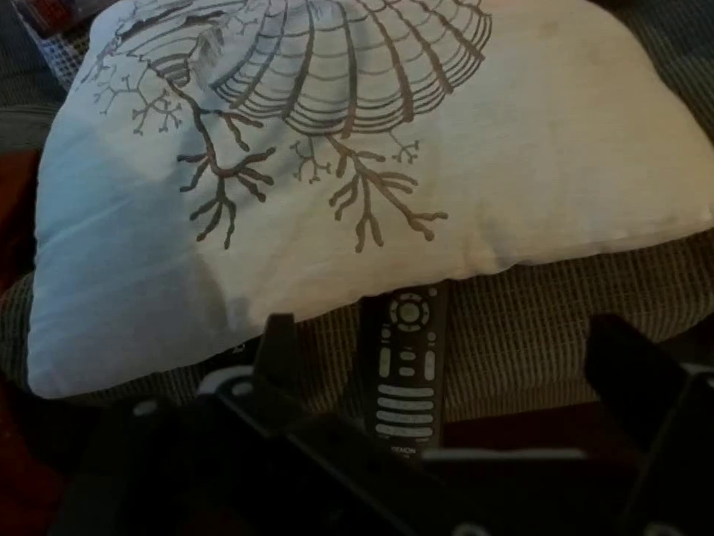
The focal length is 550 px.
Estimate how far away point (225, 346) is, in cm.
31.6
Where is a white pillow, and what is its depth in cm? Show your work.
Pixel: (269, 183)
Edge pixels: (37, 214), (645, 55)
Span in the image = √((645 − 37)² + (214 − 55)²) = 628 px
Physical span ≈ 37.3 cm
Distance from the camera = focal length × physical span ÷ span in the image = 550 × 37.3 ÷ 628 = 32.7 cm
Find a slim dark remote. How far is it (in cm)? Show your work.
Pixel: (401, 343)
Edge pixels: (359, 366), (443, 370)
Span in the image = √((443 − 359)² + (370 − 366)²) = 84 px
Physical span ≈ 5.4 cm
Distance from the camera = focal length × physical span ÷ span in the image = 550 × 5.4 ÷ 84 = 35.4 cm
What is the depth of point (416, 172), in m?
0.29
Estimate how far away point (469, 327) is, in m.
0.37
